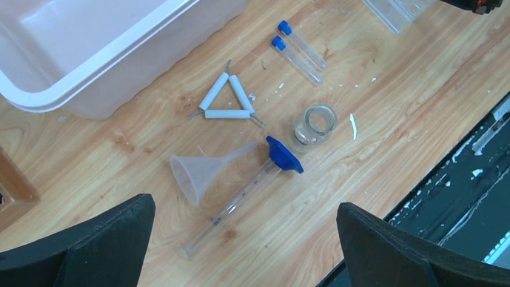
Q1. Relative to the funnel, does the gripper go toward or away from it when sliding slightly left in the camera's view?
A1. Toward

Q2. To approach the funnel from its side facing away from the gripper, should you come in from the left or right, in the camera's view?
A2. Left

